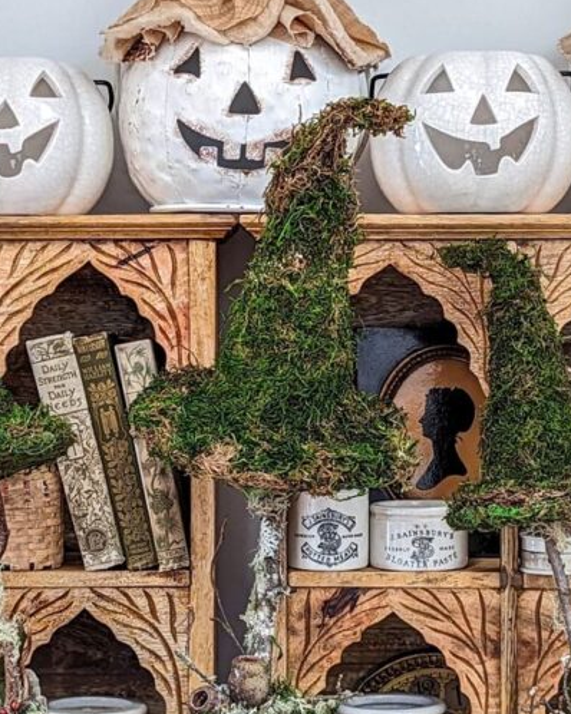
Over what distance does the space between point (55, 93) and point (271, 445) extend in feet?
2.36

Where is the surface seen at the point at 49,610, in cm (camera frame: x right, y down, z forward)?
(-36, 39, 280)

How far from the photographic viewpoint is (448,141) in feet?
9.04

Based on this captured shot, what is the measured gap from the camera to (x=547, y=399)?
253 centimetres

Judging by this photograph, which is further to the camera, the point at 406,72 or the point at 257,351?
the point at 406,72

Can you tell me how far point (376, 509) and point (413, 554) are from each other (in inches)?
3.6

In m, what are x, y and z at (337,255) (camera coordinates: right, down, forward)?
(0.07, -0.14, 2.44)

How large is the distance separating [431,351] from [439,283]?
25 centimetres

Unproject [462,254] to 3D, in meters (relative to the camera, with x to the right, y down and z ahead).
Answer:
(0.26, -0.15, 2.64)

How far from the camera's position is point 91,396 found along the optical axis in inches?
113

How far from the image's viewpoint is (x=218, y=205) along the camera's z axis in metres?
2.79

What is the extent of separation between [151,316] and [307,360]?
45 cm

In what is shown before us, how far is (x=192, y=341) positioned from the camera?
9.10 feet

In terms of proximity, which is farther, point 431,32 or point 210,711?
point 431,32

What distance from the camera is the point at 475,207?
2.79 metres

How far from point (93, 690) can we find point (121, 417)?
0.54 m

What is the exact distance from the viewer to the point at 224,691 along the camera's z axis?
8.35ft

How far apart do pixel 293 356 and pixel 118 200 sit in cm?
79

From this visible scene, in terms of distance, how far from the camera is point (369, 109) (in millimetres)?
2409

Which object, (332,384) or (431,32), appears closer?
(332,384)

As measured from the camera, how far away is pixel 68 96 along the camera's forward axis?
277 cm
